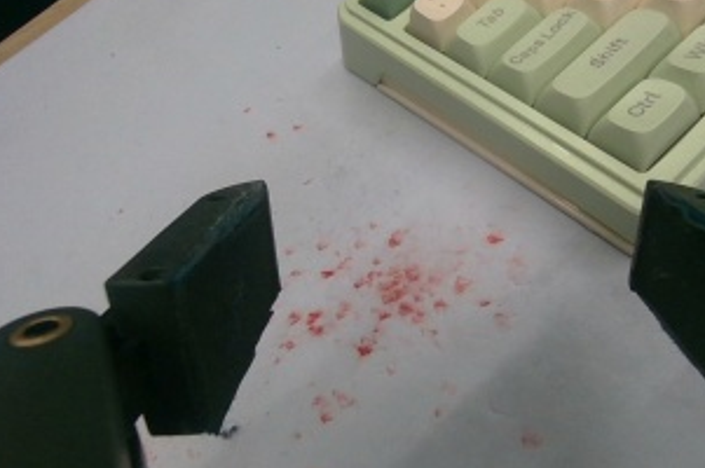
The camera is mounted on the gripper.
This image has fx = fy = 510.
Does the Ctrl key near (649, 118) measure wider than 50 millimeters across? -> No
